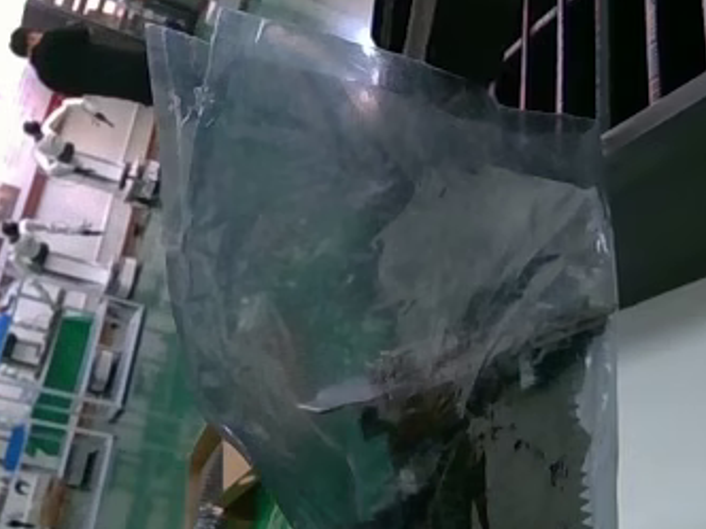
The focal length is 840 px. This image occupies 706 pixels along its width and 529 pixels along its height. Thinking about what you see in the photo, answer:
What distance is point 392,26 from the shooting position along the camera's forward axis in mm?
756

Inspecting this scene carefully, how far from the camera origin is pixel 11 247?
23.935 ft

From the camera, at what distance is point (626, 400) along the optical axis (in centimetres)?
57.6

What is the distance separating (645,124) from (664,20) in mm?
93

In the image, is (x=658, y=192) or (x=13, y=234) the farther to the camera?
(x=13, y=234)

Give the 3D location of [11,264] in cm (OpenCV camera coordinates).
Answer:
(-300.2, 0.0, 722.4)

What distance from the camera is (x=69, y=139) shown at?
815.6 centimetres

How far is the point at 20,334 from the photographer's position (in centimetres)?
689.7

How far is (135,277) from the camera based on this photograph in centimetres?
762.7

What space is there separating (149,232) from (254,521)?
6.920m

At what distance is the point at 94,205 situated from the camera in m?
8.438

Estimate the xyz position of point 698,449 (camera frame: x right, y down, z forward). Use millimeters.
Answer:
(208, 111, 510)

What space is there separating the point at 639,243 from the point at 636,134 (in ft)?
0.388

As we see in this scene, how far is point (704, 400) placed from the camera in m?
0.518

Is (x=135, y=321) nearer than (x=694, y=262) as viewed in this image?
No

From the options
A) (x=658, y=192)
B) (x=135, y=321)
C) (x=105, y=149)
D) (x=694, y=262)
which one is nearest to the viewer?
(x=658, y=192)

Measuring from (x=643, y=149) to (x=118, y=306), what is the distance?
23.146 feet

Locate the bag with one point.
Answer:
[394,315]
